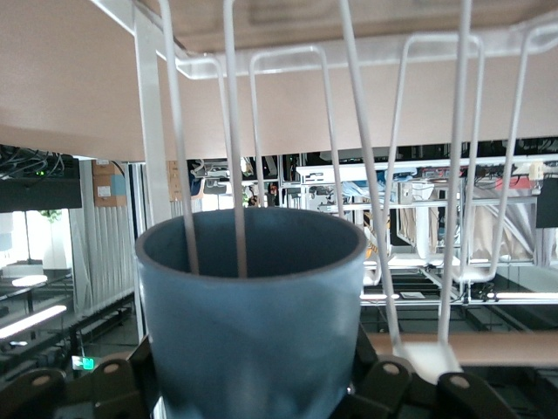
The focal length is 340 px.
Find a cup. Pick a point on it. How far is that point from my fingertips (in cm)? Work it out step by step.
Where the fingertips would meet: pixel (260, 341), depth ≈ 16.4 cm
Cup: pixel (254, 323), depth ≈ 8.3 cm
Forward = object depth - fingertip depth = 8.3 - 16.4 = -8.1 cm
Right of the fingertips ≈ 0.4 cm
Down from the fingertips ≈ -3.5 cm
Straight-line distance = sqrt(forward^2 + right^2 + down^2) = sqrt((-8.1)^2 + 0.4^2 + (-3.5)^2) = 8.8 cm
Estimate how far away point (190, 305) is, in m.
0.08
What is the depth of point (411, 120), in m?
0.48
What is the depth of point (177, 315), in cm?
8.6
